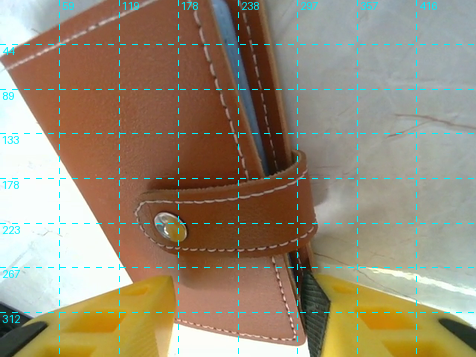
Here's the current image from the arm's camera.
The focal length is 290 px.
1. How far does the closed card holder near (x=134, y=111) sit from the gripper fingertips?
0.062 m
